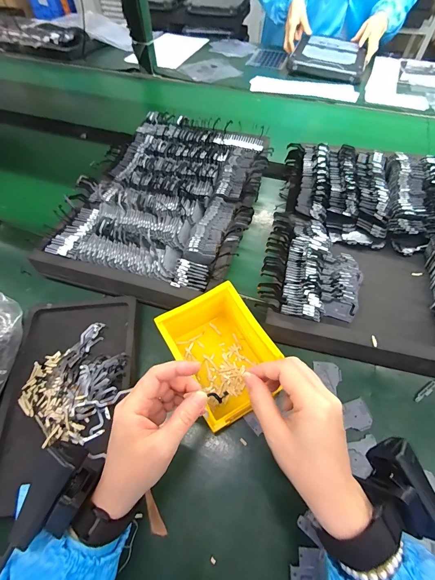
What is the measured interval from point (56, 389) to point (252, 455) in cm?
25.0

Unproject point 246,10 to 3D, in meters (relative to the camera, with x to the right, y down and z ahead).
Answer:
(0.113, -1.102, 1.147)

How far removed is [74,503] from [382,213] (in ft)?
1.73

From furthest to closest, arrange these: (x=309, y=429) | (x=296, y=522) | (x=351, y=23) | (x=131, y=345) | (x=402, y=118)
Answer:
(x=351, y=23) → (x=402, y=118) → (x=131, y=345) → (x=296, y=522) → (x=309, y=429)

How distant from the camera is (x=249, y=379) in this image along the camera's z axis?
0.25 m

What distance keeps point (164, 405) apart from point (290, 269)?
0.24 metres

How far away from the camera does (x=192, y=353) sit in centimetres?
38.6

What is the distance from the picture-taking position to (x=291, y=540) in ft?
0.94

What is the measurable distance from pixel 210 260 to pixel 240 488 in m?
0.28

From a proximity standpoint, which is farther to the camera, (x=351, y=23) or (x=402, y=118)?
(x=351, y=23)

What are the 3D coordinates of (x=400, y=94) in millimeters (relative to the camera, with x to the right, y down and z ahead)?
(464, -495, 736)

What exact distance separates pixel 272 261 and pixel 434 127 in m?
0.57

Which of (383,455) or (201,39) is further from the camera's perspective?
(201,39)

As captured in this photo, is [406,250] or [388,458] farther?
[406,250]

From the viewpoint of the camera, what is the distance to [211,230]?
1.481 feet

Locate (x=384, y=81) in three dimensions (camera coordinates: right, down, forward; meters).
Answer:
(0.448, -0.558, 0.780)

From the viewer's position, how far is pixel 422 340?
0.36 metres

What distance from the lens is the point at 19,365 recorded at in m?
0.38

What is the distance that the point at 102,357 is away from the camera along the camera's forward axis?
0.38 m

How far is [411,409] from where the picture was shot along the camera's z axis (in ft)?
1.12

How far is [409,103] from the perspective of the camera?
70.9 centimetres

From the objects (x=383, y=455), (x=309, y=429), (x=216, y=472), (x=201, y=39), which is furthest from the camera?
(x=201, y=39)

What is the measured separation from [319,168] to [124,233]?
1.160 ft
